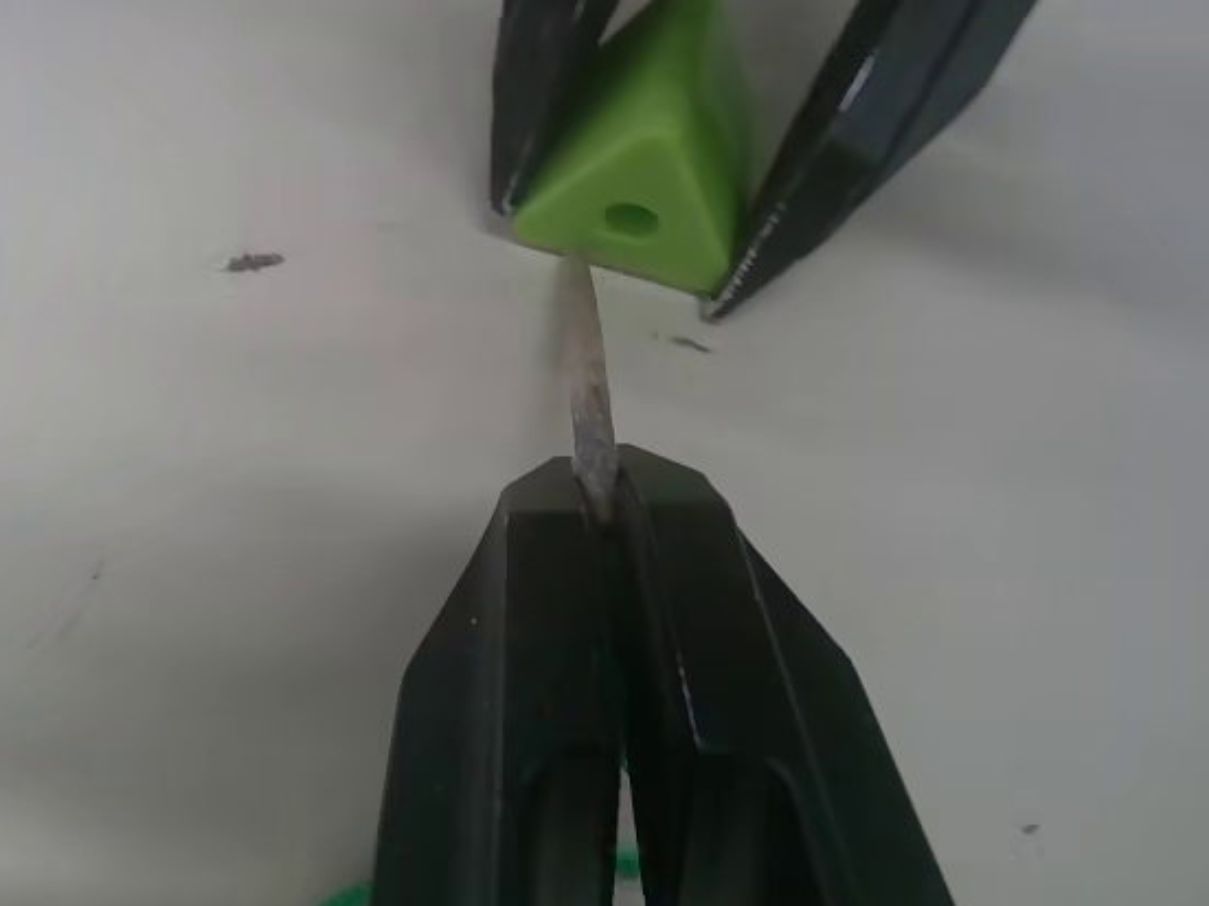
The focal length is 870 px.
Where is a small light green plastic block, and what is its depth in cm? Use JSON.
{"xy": [641, 183], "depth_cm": 11.0}
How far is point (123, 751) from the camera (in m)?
0.097
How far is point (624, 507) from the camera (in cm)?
8.0
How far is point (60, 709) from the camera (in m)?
0.098
